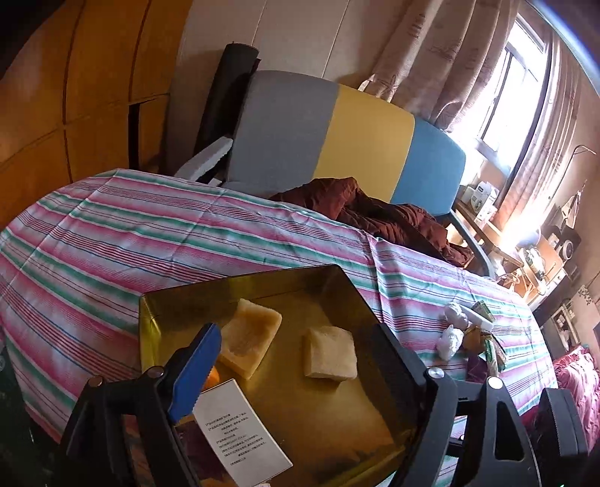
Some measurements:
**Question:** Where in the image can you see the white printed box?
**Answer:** (240,431)

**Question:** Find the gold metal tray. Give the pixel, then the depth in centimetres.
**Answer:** (152,318), 25 cm

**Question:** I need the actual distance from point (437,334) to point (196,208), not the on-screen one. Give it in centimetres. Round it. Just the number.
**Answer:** 54

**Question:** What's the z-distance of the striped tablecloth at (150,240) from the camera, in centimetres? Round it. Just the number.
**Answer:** 35

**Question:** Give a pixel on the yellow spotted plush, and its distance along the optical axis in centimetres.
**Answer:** Yellow spotted plush not visible.

